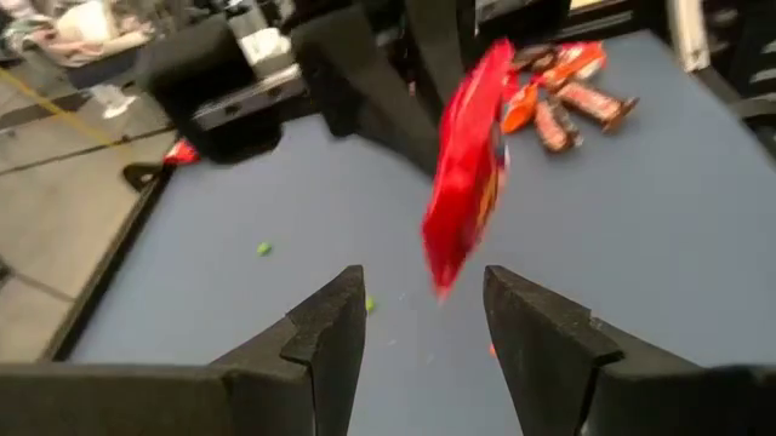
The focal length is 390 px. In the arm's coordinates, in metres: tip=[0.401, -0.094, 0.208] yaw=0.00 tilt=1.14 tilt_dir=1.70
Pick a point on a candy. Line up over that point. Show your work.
Candy: at (467, 170)
Spot straight below the gripper: (427, 290)
Gap right in the picture ~ 0.018 m
Gap up in the picture ~ 0.015 m
Picture right, in the arm's axes = (cos(yaw), sin(yaw)) = (cos(0.00), sin(0.00)) = (1.000, 0.000)
Picture up, in the arm's axes = (-sin(yaw), cos(yaw)) = (0.000, 1.000)
Move = gap right * picture right + gap up * picture up = 0.018 * (1.000, 0.000) + 0.015 * (0.000, 1.000) = (0.018, 0.015) m
Goal = tip + move = (0.401, -0.094) + (0.018, 0.015) = (0.419, -0.079) m
Length of the move = sqrt(0.018**2 + 0.015**2) = 0.023 m
Lined up to begin with (within 0.02 m)? 0.023 >= 0.02, so no
